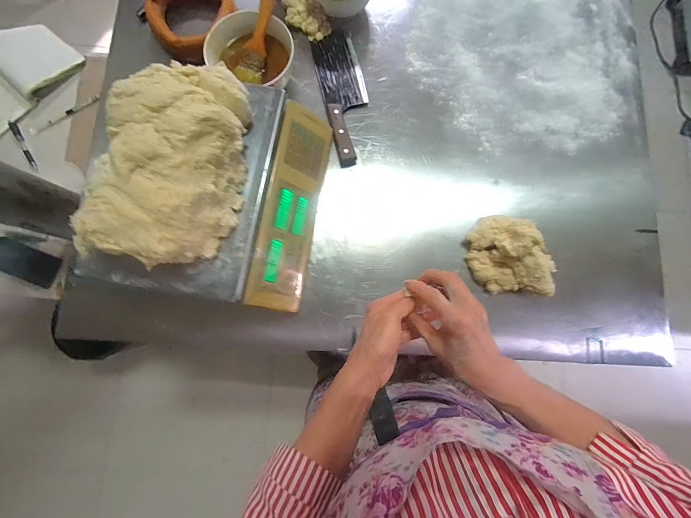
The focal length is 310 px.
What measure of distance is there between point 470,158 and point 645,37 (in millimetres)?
1989

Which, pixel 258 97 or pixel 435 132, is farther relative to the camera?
pixel 435 132

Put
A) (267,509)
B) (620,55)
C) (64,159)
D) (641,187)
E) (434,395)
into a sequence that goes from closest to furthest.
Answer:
1. (267,509)
2. (434,395)
3. (641,187)
4. (620,55)
5. (64,159)

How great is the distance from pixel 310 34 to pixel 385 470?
2.407 ft

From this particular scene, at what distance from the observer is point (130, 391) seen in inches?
56.81

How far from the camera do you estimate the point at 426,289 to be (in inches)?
13.79

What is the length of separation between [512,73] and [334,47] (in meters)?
0.361

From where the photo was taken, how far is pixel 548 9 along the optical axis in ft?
2.109

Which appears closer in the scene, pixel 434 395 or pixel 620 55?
pixel 434 395

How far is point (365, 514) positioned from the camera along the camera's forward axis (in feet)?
0.719

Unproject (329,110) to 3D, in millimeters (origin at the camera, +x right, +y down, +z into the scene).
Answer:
(-29, -279, 584)

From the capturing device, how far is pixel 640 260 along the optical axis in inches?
21.55

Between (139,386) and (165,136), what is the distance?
1.514 m

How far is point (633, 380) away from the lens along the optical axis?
1.216 m

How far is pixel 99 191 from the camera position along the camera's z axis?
35.8 centimetres

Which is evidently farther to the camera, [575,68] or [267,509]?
[575,68]

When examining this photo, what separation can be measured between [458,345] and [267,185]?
34.0 cm

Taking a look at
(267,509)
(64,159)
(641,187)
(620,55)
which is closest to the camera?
(267,509)

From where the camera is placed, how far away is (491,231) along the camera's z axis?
1.702ft

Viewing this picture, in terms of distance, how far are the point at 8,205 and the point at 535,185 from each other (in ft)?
3.100

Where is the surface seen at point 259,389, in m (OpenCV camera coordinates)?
(-0.478, 0.727, 1.751)

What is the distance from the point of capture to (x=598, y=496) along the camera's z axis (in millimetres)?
199

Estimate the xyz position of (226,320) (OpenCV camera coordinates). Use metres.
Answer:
(-0.628, 0.326, 1.666)
